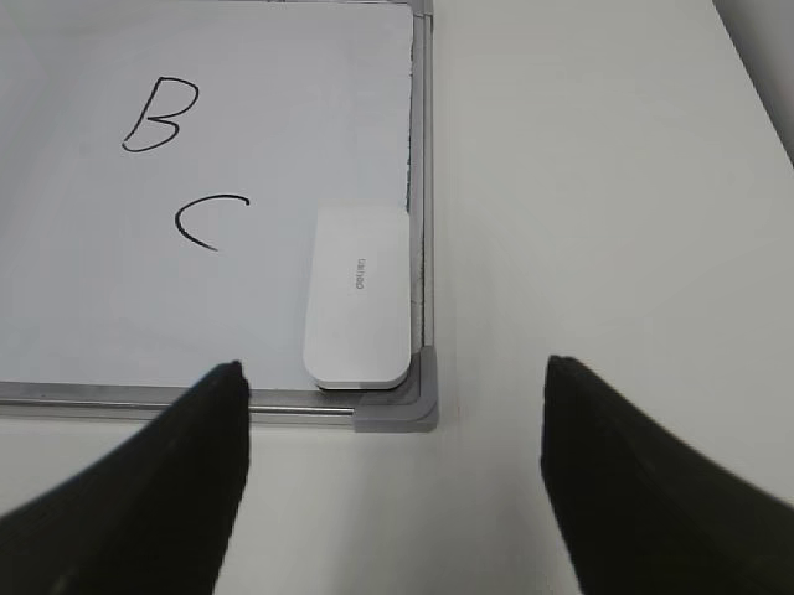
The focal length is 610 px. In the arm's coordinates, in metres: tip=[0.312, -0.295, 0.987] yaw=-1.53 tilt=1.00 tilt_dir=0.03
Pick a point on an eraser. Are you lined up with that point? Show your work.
Eraser: pixel (357, 299)
Spot straight below the gripper: (379, 566)
Gap right in the image ≈ -0.014 m
Gap up in the image ≈ 0.144 m
Image right, in the arm's axes = (cos(yaw), sin(yaw)) = (cos(-1.53), sin(-1.53)) = (0.041, -0.999)
Image up, in the arm's axes = (-sin(yaw), cos(yaw)) = (0.999, 0.041)
Move = gap right * image right + gap up * image up = -0.014 * (0.041, -0.999) + 0.144 * (0.999, 0.041) = (0.143, 0.020) m
New position = tip + move = (0.312, -0.295) + (0.143, 0.020) = (0.455, -0.275) m
Distance to move = sqrt(0.143^2 + 0.020^2) = 0.144 m
Lined up (within 0.02 m)? 0.144 >= 0.02, so no
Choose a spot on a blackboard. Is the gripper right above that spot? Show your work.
Blackboard: pixel (421, 186)
Spot straight below the gripper: (379, 566)
Gap right in the image ≈ 0.031 m
Gap up in the image ≈ 0.259 m
Image right, in the arm's axes = (cos(yaw), sin(yaw)) = (cos(-1.53), sin(-1.53)) = (0.041, -0.999)
Image up, in the arm's axes = (-sin(yaw), cos(yaw)) = (0.999, 0.041)
Move = gap right * image right + gap up * image up = 0.031 * (0.041, -0.999) + 0.259 * (0.999, 0.041) = (0.260, -0.020) m
New position = tip + move = (0.312, -0.295) + (0.260, -0.020) = (0.572, -0.315) m
Distance to move = sqrt(0.260^2 + (-0.020)^2) = 0.261 m
Lined up (within 0.02 m)? 0.261 >= 0.02, so no
